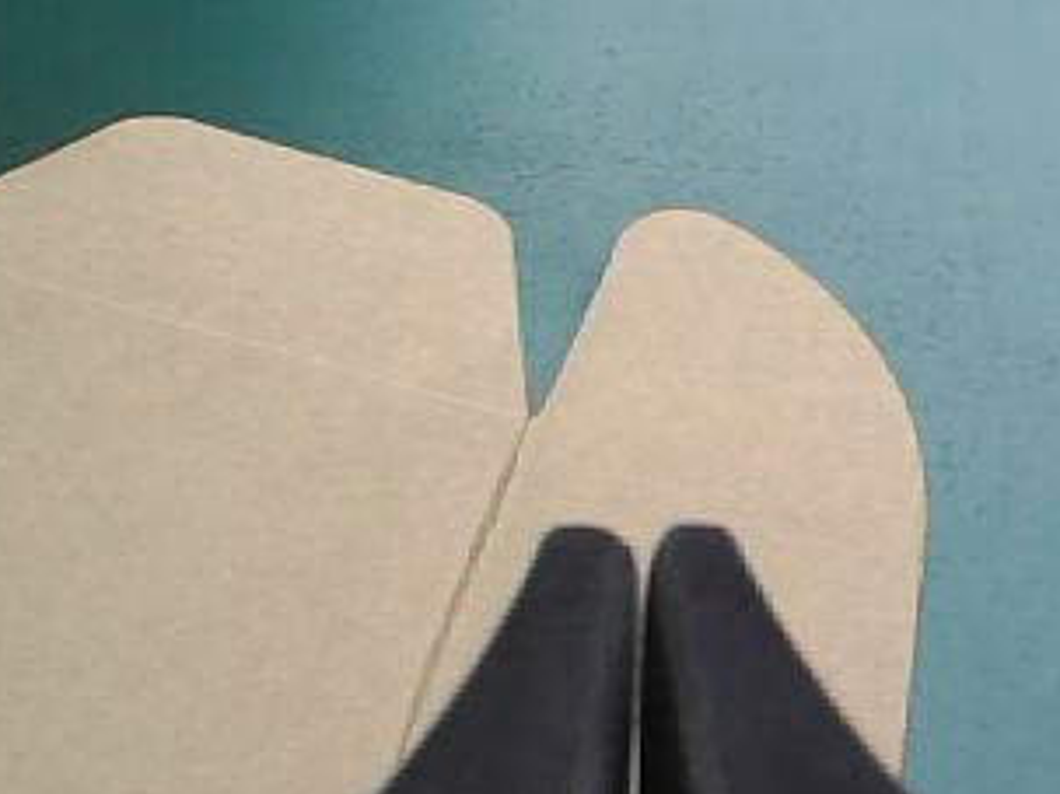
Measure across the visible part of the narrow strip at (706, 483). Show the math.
Physical span ≈ 10.0 cm
Edges: (516, 468), (920, 501)
Span in pixels = √((920 - 516)² + (501 - 468)²) = 405 px
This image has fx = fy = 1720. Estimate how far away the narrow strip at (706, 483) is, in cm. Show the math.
Depth = focal length × physical span / span in pixels = 1720 × 10.0 / 405 = 42.5 cm
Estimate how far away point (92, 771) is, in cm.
34.0
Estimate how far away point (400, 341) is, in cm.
46.0
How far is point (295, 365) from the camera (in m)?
0.447
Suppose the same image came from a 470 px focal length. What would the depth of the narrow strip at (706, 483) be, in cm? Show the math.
Depth = focal length × physical span / span in pixels = 470 × 10.0 / 405 = 11.6 cm
